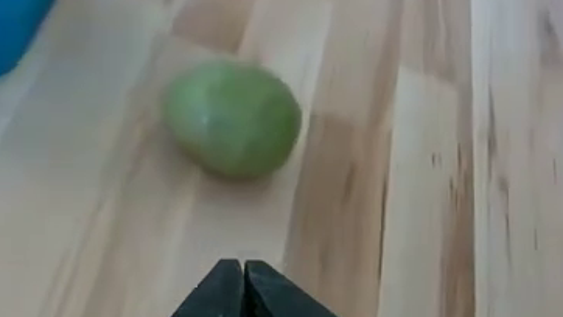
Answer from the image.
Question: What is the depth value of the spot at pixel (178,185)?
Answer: ~8.7 inches

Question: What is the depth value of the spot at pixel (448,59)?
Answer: ~12.4 inches

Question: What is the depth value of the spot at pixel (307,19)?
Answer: ~11.9 inches

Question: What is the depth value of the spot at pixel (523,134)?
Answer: ~11.8 inches

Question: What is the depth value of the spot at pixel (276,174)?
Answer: ~9.4 inches

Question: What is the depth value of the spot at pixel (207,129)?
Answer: ~8.0 inches

